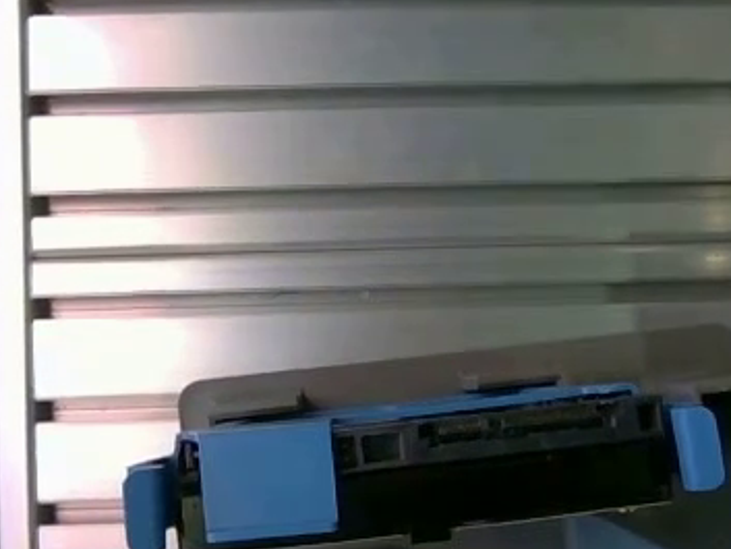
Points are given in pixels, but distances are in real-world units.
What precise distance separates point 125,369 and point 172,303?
3.2cm

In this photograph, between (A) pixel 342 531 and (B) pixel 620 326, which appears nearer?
(A) pixel 342 531

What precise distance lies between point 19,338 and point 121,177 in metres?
0.074

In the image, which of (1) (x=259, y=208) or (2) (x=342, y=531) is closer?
(2) (x=342, y=531)

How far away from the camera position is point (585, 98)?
1.093 ft

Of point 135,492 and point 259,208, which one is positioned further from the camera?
point 259,208

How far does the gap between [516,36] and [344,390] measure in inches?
6.13

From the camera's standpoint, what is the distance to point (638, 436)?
163 millimetres

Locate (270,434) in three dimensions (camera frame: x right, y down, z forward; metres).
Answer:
(-0.019, 0.031, 0.158)

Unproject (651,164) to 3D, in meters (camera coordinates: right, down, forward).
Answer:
(0.113, -0.043, 0.330)

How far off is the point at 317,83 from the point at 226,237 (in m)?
0.070

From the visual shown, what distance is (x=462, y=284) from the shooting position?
323 mm

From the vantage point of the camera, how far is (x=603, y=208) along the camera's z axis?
32.8cm

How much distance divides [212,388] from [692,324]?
0.622 feet

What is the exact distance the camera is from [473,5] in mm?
337

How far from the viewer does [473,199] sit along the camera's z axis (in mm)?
327

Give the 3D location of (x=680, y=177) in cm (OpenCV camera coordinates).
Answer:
(12.5, -3.8, 33.0)

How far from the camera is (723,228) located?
328 mm

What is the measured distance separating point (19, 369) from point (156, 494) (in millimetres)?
186

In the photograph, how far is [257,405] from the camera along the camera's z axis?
308 millimetres

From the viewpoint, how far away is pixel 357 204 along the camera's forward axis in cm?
32.6
